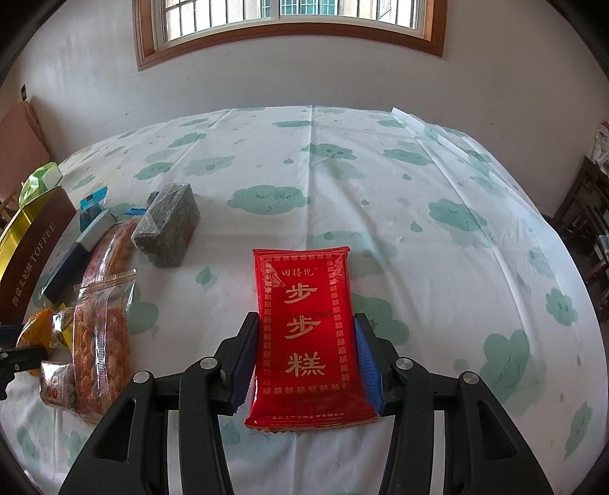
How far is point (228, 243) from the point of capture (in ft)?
0.55

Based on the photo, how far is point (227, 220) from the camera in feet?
0.61

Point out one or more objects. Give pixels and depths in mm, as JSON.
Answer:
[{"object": "counter", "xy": [381, 190], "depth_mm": 213}, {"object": "red cake packet", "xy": [306, 335], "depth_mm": 110}]

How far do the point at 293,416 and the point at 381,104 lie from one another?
1179 millimetres

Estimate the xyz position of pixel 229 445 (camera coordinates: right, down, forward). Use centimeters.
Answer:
(-3.7, 9.2, 8.3)

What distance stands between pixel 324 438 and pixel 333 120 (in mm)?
420

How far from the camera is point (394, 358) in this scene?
81 mm

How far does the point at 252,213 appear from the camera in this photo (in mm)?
190

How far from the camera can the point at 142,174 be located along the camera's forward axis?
25.3cm

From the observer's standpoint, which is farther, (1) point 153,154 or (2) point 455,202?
(1) point 153,154

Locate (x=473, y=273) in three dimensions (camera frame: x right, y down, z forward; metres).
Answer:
(0.133, 0.012, 0.150)

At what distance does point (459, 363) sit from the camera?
0.11 metres

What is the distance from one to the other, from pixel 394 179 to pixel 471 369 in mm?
197

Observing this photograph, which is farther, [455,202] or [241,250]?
[455,202]

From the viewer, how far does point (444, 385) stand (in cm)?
6.6

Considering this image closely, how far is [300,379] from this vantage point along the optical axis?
97 mm

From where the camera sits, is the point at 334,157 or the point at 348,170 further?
the point at 334,157

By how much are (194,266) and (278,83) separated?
3.532ft
